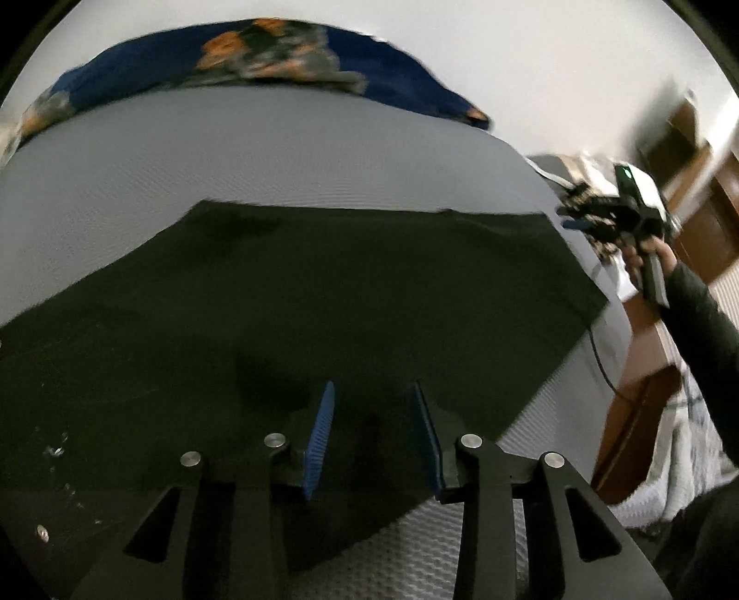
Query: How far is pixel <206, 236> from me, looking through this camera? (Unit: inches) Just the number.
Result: 6.6
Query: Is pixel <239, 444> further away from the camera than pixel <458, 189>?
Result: No.
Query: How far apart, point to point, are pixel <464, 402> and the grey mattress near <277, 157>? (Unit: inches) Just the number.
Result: 10.9
